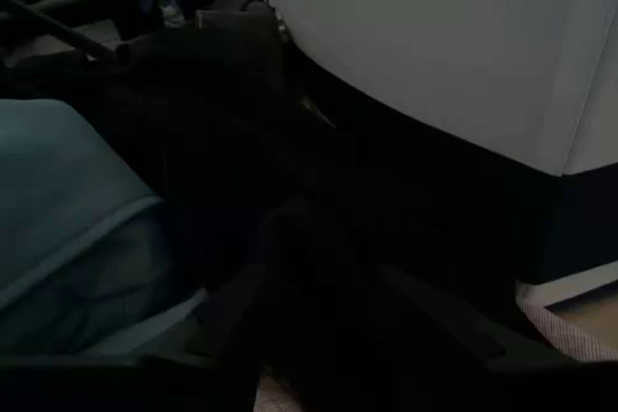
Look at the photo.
> How far ahead of the fingertips is the grey-teal garment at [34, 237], measured along the gripper's pointing direction? Tell me briefly.
0.045 meters ahead.
> Gripper needs to go left or right to reach the grey-teal garment? Tell me briefly.
Pretty sure it's left.
